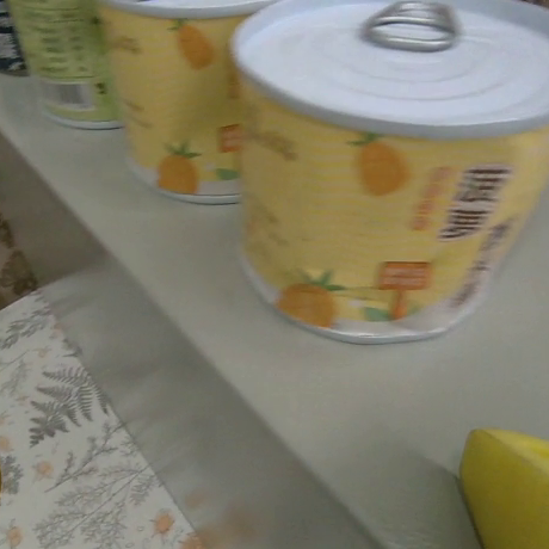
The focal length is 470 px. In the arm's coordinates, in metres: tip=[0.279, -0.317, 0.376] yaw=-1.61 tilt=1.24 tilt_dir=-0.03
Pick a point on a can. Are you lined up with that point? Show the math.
Can: pixel (408, 124)
Where the gripper would land if lowered vertically: (230, 474)
Offset right in the image ≈ 0.034 m
Offset up in the image ≈ 0.034 m
Image right, in the arm's axes = (cos(yaw), sin(yaw)) = (cos(-1.61), sin(-1.61)) = (-0.039, -0.999)
Image up, in the arm's axes = (-sin(yaw), cos(yaw)) = (0.999, -0.039)
Move = offset right * image right + offset up * image up = 0.034 * (-0.039, -0.999) + 0.034 * (0.999, -0.039) = (0.033, -0.035) m
Target = tip + move = (0.279, -0.317) + (0.033, -0.035) = (0.312, -0.352) m
Length of the move = sqrt(0.033^2 + (-0.035)^2) = 0.048 m
Lined up (within 0.02 m)? 0.048 >= 0.02, so no
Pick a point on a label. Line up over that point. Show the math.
Label: pixel (61, 30)
Where the gripper would land if lowered vertically: (230, 474)
Offset right in the image ≈ -0.059 m
Offset up in the image ≈ 0.150 m
Image right, in the arm's axes = (cos(yaw), sin(yaw)) = (cos(-1.61), sin(-1.61)) = (-0.039, -0.999)
Image up, in the arm's axes = (-sin(yaw), cos(yaw)) = (0.999, -0.039)
Move = offset right * image right + offset up * image up = -0.059 * (-0.039, -0.999) + 0.150 * (0.999, -0.039) = (0.152, 0.053) m
Target = tip + move = (0.279, -0.317) + (0.152, 0.053) = (0.431, -0.264) m
Length of the move = sqrt(0.152^2 + 0.053^2) = 0.161 m
Lined up before moving (within 0.02 m)? 0.161 >= 0.02, so no
